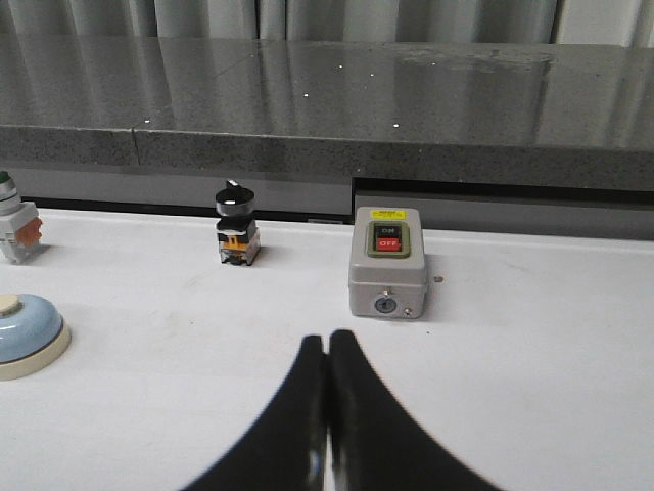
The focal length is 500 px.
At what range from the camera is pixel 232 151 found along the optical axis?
0.500 metres

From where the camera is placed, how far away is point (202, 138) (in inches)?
19.58

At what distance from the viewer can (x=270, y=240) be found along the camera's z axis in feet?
1.647

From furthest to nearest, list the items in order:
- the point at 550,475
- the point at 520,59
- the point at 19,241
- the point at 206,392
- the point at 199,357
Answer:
the point at 520,59 → the point at 19,241 → the point at 199,357 → the point at 206,392 → the point at 550,475

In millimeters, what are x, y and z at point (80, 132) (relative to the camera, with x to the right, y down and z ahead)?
(-245, -102, 511)

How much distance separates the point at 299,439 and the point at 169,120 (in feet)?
1.681

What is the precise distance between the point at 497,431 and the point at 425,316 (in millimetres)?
110

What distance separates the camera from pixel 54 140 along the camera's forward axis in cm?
52.0

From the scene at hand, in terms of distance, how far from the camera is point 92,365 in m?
0.352

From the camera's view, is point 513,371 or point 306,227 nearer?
point 513,371

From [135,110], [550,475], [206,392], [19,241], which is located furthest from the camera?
[135,110]

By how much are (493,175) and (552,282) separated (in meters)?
0.110

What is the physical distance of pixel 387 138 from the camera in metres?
0.480

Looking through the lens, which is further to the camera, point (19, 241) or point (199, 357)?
point (19, 241)

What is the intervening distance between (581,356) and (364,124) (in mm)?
294

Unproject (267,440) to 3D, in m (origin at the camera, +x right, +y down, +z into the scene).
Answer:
(-0.008, 0.029, 0.072)

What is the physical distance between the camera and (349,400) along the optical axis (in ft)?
0.271

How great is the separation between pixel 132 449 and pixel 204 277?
176mm

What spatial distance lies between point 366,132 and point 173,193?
0.713ft

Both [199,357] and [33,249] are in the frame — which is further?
[33,249]

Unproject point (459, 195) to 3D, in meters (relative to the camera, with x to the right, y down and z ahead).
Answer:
(0.136, -0.038, 0.507)

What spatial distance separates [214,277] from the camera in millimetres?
447

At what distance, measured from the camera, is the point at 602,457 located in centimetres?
28.5
